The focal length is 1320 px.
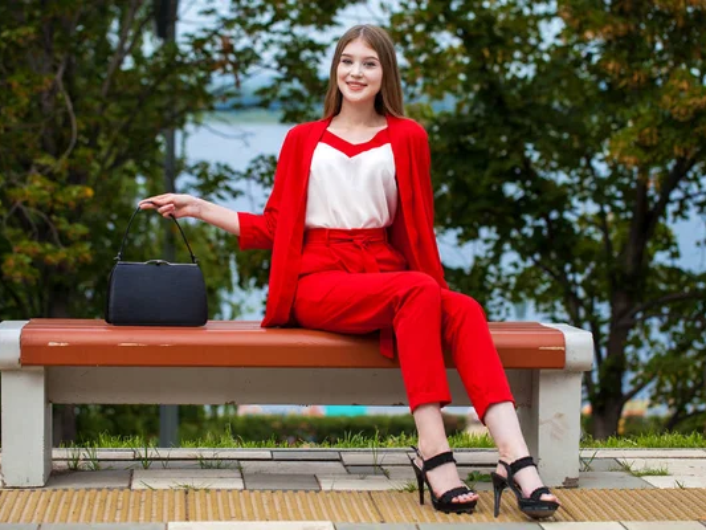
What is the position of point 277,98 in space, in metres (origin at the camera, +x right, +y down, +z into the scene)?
(-0.69, -1.51, 11.97)

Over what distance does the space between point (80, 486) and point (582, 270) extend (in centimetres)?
802

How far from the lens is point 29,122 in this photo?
10.9 meters

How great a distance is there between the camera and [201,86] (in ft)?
38.5

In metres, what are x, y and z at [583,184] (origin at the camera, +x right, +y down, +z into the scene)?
(2.09, -0.73, 11.92)

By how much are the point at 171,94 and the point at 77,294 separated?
2.37m

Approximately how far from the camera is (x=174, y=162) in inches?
475

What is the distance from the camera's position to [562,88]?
441 inches

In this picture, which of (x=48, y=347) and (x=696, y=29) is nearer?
(x=48, y=347)

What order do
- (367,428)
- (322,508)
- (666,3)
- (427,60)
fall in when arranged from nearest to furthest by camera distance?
(322,508)
(666,3)
(427,60)
(367,428)

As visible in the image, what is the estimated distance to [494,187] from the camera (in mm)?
11153

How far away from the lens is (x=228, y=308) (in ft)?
55.5

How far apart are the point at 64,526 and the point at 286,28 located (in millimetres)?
8415

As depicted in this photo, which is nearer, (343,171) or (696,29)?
(343,171)

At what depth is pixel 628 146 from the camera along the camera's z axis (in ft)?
31.1

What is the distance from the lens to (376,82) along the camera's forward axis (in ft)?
15.6

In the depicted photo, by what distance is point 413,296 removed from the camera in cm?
425

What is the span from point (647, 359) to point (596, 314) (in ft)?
2.14

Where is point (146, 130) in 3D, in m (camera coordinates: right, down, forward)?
(-1.86, -1.21, 11.82)

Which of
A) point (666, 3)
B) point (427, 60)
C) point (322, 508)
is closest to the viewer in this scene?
point (322, 508)

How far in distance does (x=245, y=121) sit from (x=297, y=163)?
7.98 m

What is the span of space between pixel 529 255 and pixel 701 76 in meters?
2.44

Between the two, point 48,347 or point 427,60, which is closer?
point 48,347
